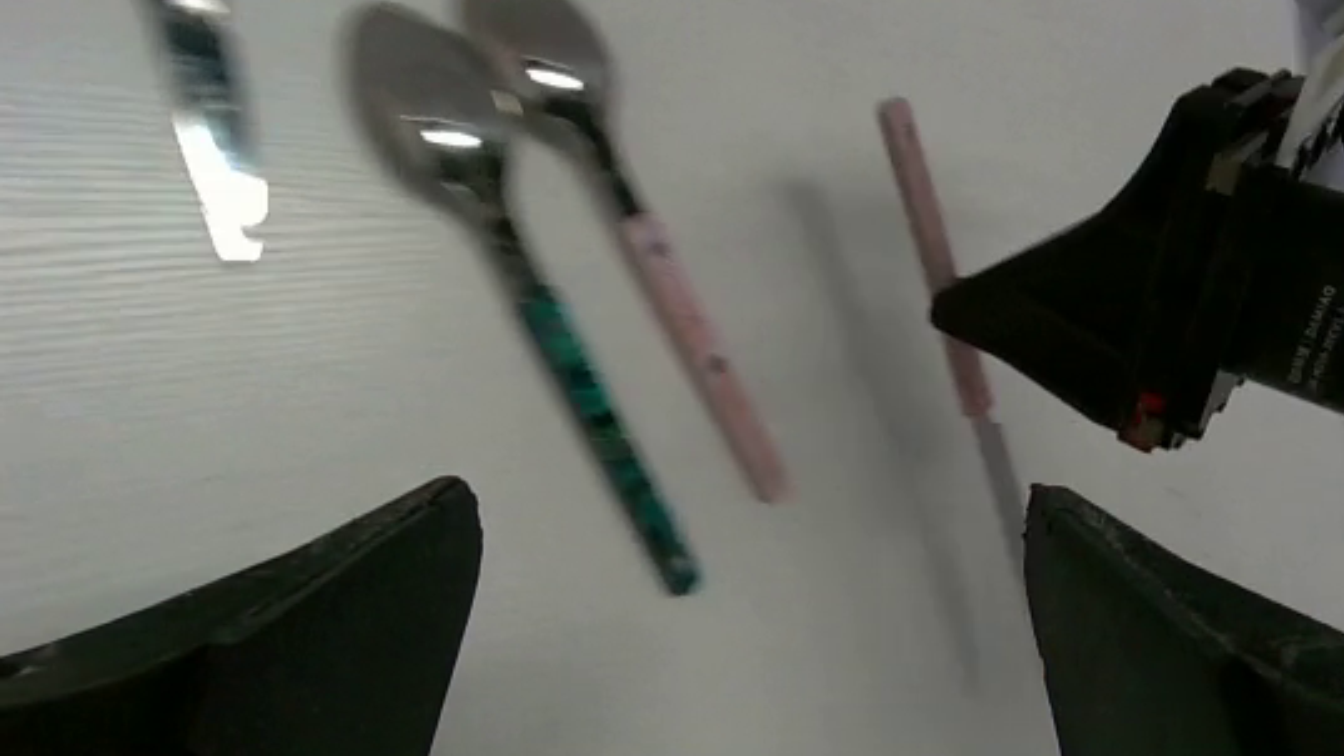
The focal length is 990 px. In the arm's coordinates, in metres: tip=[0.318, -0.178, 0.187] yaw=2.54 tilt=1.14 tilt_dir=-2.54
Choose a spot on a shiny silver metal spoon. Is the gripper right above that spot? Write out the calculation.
Shiny silver metal spoon: at (431, 108)
Going straight down, the gripper lands at: (404, 510)
Offset right in the image ≈ 0.000 m
Offset up in the image ≈ 0.121 m
Image right, in the arm's axes = (cos(yaw), sin(yaw)) = (cos(2.54), sin(2.54)) = (-0.824, 0.566)
Image up, in the arm's axes = (-sin(yaw), cos(yaw)) = (-0.566, -0.824)
Move = offset right × image right + offset up × image up = 0.000 × (-0.824, 0.566) + 0.121 × (-0.566, -0.824) = (-0.068, -0.100) m
Target = tip + move = (0.318, -0.178) + (-0.068, -0.100) = (0.250, -0.278) m
Distance to move = √((-0.068)² + (-0.100)²) = 0.121 m
Lined up (within 0.02 m)? 0.121 ≥ 0.02, so no
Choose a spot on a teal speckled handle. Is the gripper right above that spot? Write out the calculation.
Teal speckled handle: at (546, 319)
Going straight down, the gripper lands at: (404, 510)
Offset right in the image ≈ 0.040 m
Offset up in the image ≈ 0.062 m
Image right, in the arm's axes = (cos(yaw), sin(yaw)) = (cos(2.54), sin(2.54)) = (-0.824, 0.566)
Image up, in the arm's axes = (-sin(yaw), cos(yaw)) = (-0.566, -0.824)
Move = offset right × image right + offset up × image up = 0.040 × (-0.824, 0.566) + 0.062 × (-0.566, -0.824) = (-0.068, -0.028) m
Target = tip + move = (0.318, -0.178) + (-0.068, -0.028) = (0.250, -0.206) m
Distance to move = √((-0.068)² + (-0.028)²) = 0.074 m
Lined up (within 0.02 m)? 0.074 ≥ 0.02, so no
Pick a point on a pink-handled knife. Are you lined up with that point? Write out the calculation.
Pink-handled knife: at (904, 146)
Going straight down, the gripper lands at: (404, 510)
Offset right in the image ≈ 0.168 m
Offset up in the image ≈ 0.138 m
Image right, in the arm's axes = (cos(yaw), sin(yaw)) = (cos(2.54), sin(2.54)) = (-0.824, 0.566)
Image up, in the arm's axes = (-sin(yaw), cos(yaw)) = (-0.566, -0.824)
Move = offset right × image right + offset up × image up = 0.168 × (-0.824, 0.566) + 0.138 × (-0.566, -0.824) = (-0.217, -0.019) m
Target = tip + move = (0.318, -0.178) + (-0.217, -0.019) = (0.101, -0.197) m
Distance to move = √((-0.217)² + (-0.019)²) = 0.218 m
Lined up (within 0.02 m)? 0.218 ≥ 0.02, so no
